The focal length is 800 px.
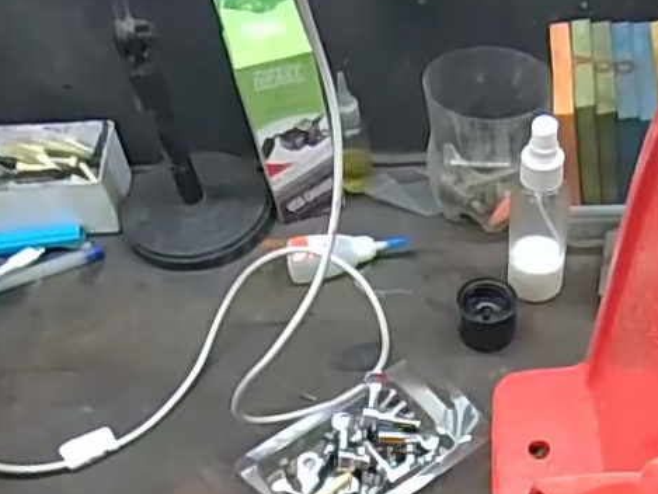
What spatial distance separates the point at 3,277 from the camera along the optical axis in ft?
2.129

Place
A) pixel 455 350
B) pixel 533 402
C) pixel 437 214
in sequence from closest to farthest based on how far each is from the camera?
pixel 533 402 < pixel 455 350 < pixel 437 214

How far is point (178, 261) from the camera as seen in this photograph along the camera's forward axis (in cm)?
63.7

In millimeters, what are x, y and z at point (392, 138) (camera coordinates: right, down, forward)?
(55, -87, 681)

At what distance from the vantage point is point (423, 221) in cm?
63.7

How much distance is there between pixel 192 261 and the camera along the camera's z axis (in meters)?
0.631

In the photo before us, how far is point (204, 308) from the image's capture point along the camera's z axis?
0.593 metres

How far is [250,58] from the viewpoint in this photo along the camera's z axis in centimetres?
57.5

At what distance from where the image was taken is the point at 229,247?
633 millimetres

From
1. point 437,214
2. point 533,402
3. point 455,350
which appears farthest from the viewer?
point 437,214

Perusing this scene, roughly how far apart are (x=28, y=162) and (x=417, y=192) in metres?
0.295

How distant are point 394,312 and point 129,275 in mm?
203

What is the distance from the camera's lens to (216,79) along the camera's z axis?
0.643 m

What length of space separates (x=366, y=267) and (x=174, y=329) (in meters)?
0.143

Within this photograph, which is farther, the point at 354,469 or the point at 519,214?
the point at 519,214

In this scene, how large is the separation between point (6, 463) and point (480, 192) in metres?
0.379

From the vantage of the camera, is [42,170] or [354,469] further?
[42,170]

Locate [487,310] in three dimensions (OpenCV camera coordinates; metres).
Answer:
(0.111, 0.045, 0.551)

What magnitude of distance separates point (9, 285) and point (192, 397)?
7.25 inches

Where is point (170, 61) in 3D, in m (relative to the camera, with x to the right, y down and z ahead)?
(-0.107, -0.128, 0.633)

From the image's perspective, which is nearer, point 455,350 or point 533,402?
point 533,402

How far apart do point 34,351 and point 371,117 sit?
0.305 meters

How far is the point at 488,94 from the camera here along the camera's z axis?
1.998ft
